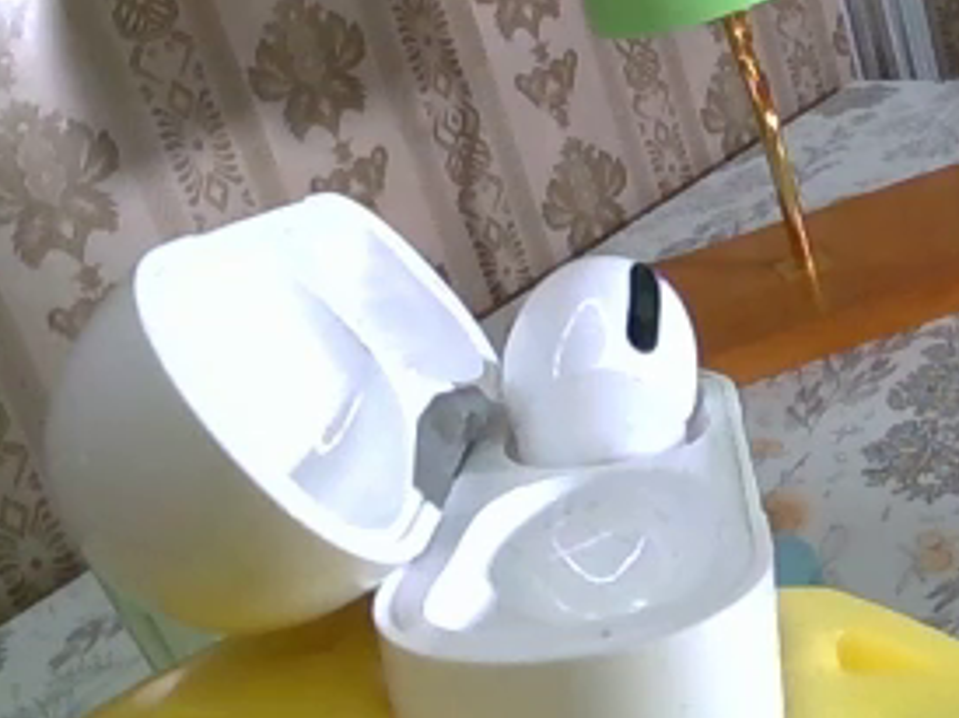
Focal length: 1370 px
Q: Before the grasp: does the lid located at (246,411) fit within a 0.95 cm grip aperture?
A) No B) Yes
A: A)
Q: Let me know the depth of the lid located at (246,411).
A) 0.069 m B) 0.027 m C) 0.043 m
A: A)
